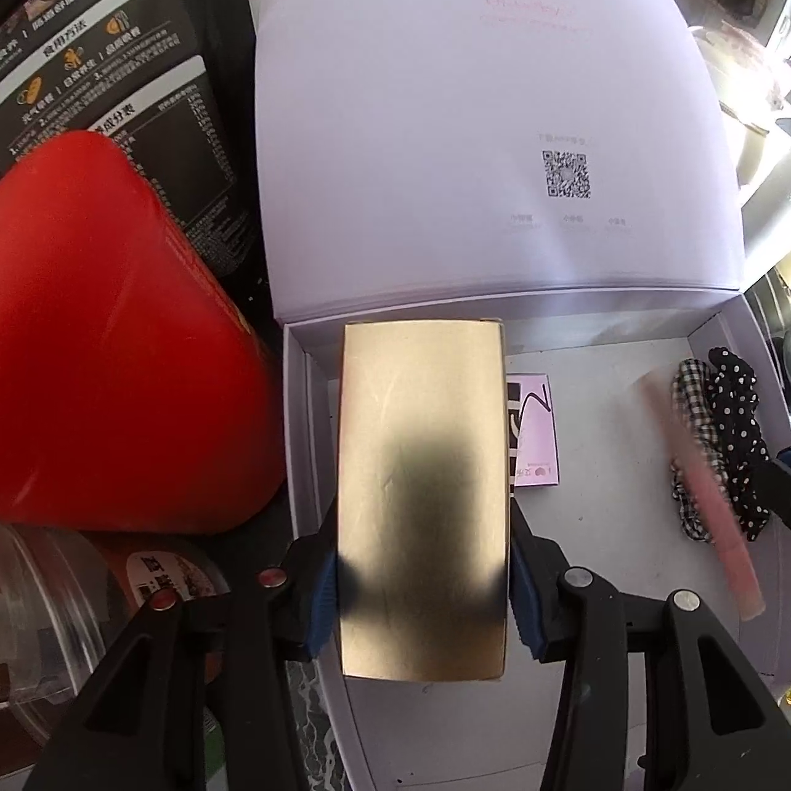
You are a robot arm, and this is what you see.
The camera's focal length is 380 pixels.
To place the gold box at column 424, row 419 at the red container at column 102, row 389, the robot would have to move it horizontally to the left in the image.
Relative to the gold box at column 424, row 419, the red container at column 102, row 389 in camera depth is closer.
